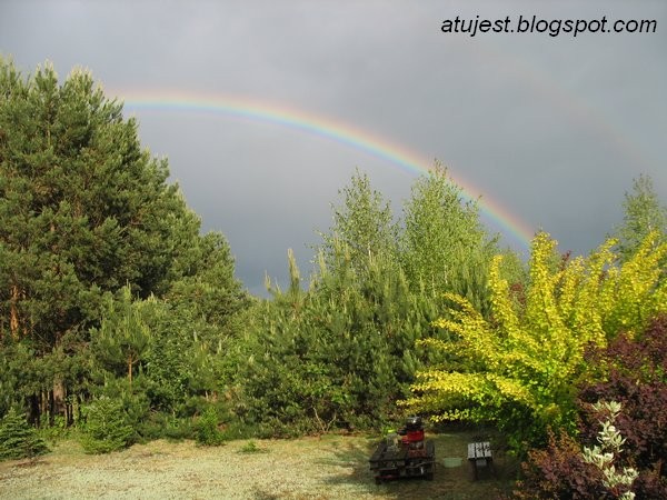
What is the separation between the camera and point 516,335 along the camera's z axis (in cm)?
613

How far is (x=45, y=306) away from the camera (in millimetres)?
15461

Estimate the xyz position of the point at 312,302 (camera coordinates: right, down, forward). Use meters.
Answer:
(-0.51, 1.32, 13.88)

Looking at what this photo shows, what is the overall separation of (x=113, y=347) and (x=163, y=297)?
7.55 m

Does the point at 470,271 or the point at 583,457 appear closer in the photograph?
the point at 583,457

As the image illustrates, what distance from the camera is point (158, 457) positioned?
1242 centimetres

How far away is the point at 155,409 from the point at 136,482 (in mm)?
5044

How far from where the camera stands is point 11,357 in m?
15.1

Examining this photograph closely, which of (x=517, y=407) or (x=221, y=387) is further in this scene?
(x=221, y=387)

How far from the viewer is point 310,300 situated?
45.6 ft

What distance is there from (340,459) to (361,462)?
62cm

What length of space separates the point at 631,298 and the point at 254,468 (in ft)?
24.6

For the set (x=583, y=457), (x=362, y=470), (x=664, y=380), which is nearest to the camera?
(x=583, y=457)

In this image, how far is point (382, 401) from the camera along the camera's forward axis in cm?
1270

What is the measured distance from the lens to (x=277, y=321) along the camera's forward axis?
14.0 m

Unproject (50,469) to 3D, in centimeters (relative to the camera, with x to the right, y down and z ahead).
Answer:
(-591, 458, 1163)

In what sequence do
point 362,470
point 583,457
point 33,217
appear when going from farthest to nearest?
1. point 33,217
2. point 362,470
3. point 583,457

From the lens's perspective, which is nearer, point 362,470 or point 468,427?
point 362,470

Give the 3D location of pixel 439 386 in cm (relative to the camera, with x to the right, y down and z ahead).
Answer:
(119, 153, 624)

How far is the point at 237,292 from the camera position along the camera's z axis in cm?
2823

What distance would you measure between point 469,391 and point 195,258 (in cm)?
2079

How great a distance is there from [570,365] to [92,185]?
15.1 m

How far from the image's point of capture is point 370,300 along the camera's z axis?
44.9ft
